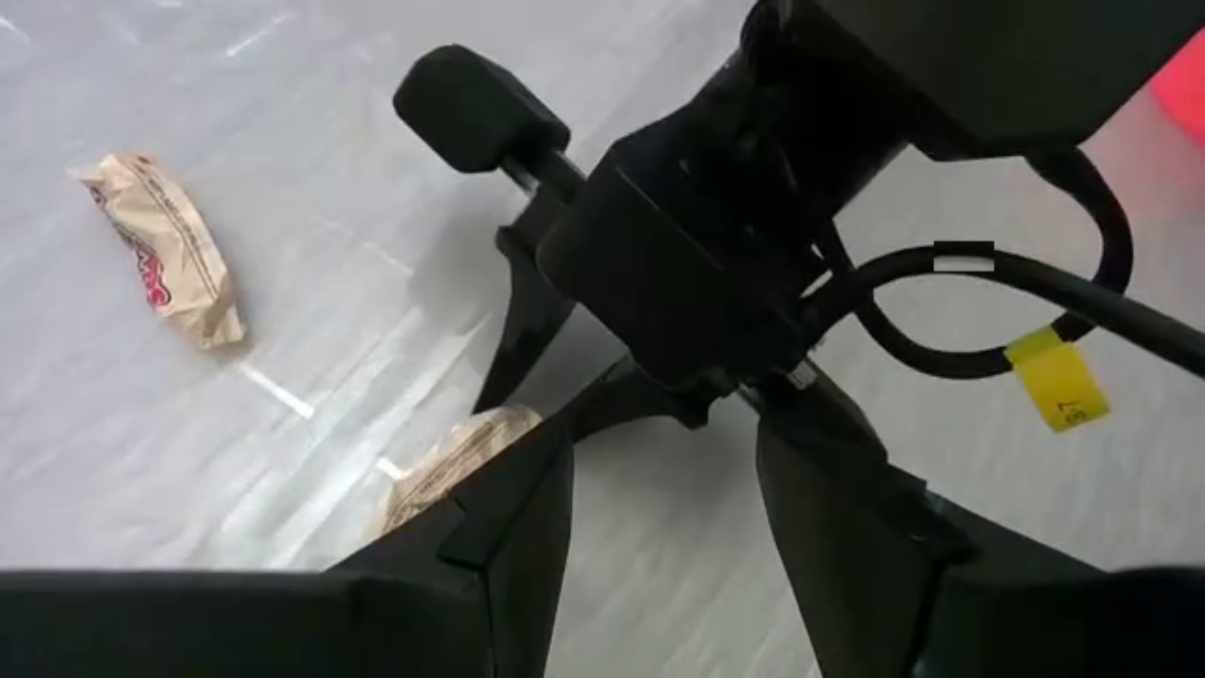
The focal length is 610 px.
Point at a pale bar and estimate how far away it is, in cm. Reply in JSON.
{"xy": [162, 245], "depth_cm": 20.9}
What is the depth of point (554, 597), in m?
0.092
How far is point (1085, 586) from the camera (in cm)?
4.2
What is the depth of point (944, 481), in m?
0.281
